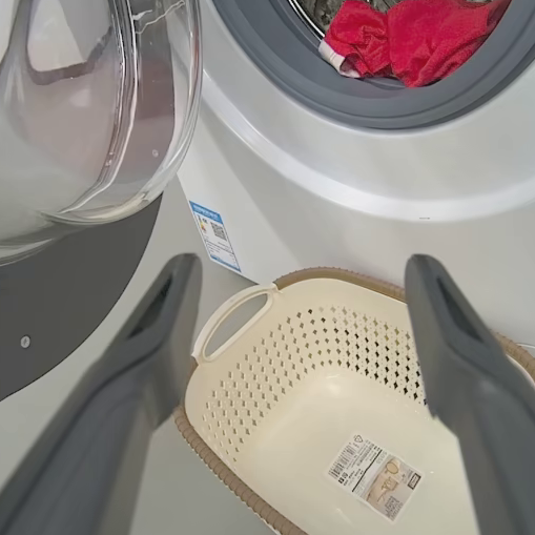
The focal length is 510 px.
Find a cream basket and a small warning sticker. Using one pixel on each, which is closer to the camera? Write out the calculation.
Cream basket: pixel (303, 389), depth ≈ 60.9 cm
Small warning sticker: pixel (368, 471), depth ≈ 52.1 cm
Compare the depths: 52.1 < 60.9
Closer to the camera: small warning sticker
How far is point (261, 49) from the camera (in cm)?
48.4
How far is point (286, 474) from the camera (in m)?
0.533
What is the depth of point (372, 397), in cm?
58.7
